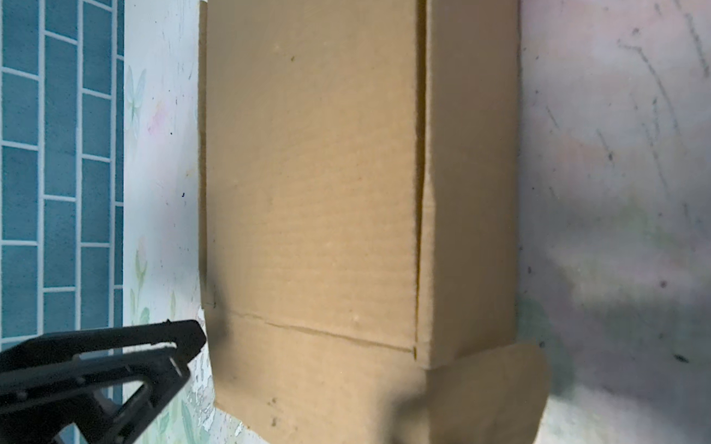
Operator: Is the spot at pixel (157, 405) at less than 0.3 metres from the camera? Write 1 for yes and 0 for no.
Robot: 1
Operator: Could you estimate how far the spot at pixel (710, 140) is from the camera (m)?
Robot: 0.087 metres
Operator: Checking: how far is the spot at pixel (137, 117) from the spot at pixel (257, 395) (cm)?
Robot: 51.7 centimetres
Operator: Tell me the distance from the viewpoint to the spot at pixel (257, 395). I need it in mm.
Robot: 152 millimetres
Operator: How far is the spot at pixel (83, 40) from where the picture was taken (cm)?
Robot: 64.8 centimetres
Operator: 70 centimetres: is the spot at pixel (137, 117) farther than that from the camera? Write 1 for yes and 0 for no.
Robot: 0
